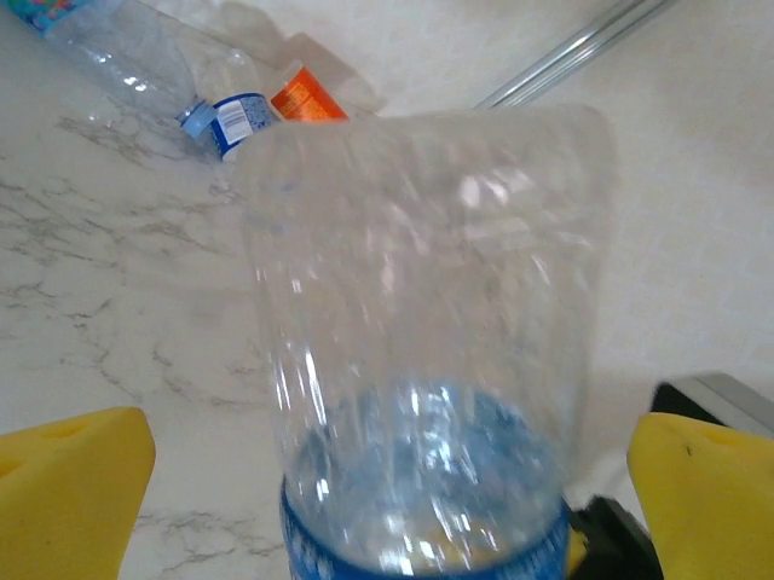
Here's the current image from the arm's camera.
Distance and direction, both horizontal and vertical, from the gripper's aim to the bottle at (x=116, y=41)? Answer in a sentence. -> In its own frame, the gripper should go toward the bottle at (x=116, y=41) by 214 mm to the left and 60 mm up.
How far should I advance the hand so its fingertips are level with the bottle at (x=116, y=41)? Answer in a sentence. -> The forward distance from the fingertips along the gripper's pointing direction to the bottle at (x=116, y=41) is 335 mm.
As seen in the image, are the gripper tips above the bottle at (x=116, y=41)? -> No.
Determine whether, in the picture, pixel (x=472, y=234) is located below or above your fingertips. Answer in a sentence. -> In the picture, pixel (x=472, y=234) is above the fingertips.
